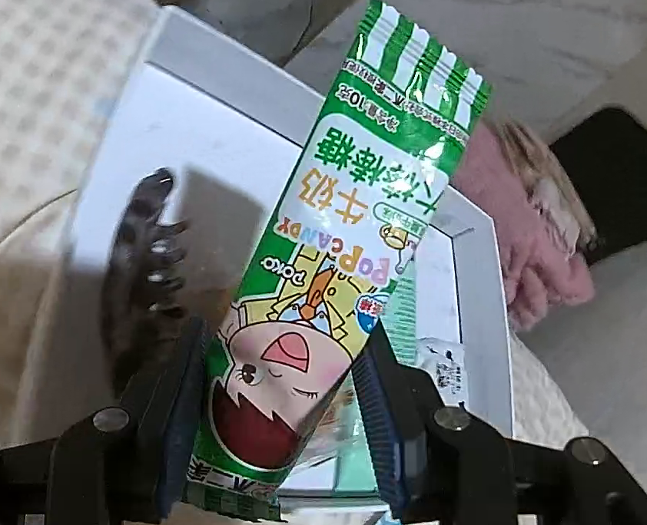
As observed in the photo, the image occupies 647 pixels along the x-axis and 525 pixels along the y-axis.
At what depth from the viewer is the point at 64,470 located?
2.48 inches

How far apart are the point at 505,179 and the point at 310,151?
0.708m

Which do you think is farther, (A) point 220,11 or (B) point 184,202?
(A) point 220,11

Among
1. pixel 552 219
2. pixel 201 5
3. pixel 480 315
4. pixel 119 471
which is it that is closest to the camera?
pixel 119 471

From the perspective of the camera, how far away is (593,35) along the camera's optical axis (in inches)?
42.07

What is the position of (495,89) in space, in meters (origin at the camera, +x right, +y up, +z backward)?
(0.492, 0.471, -1.198)

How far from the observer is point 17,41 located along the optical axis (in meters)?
0.164

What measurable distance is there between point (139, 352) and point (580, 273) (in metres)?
0.834

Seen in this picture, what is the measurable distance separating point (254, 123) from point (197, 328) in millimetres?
159

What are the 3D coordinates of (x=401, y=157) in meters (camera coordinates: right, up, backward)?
(0.018, 0.023, -0.103)

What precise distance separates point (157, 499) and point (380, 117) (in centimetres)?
8.8

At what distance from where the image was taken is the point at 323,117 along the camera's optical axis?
99 millimetres

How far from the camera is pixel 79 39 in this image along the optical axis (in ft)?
0.610

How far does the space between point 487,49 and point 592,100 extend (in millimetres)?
374

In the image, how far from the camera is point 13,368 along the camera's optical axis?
0.142 metres

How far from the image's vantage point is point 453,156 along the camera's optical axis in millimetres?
108

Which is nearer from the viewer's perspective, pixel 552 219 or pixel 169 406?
pixel 169 406

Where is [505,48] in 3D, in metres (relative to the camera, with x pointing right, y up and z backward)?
(0.509, 0.562, -1.118)

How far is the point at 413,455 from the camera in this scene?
0.078 metres

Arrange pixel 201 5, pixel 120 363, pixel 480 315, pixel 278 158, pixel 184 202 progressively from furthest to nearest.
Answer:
pixel 201 5 → pixel 480 315 → pixel 278 158 → pixel 184 202 → pixel 120 363

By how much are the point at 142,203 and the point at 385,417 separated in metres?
0.129

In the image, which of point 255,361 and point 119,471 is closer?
point 119,471

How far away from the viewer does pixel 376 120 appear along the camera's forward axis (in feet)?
0.329
